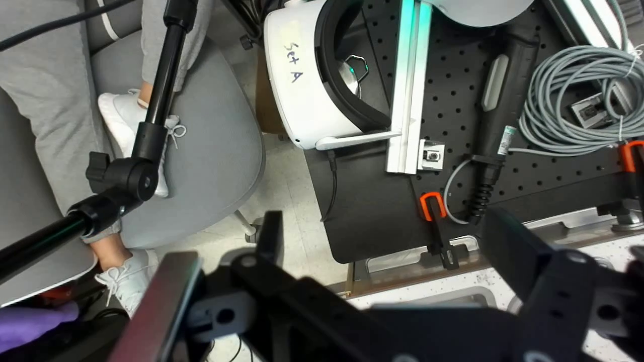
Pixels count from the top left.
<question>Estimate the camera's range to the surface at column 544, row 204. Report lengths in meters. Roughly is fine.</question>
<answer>0.52 m.</answer>
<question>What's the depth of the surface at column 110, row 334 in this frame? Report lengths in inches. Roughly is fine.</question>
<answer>51 in.</answer>
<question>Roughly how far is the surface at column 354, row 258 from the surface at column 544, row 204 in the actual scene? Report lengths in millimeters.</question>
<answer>284 mm.</answer>
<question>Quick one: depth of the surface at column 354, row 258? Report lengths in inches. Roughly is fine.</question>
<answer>23 in.</answer>
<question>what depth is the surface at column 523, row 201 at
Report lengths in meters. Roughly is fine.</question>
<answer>0.53 m.</answer>
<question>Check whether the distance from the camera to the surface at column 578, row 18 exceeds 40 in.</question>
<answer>No.</answer>
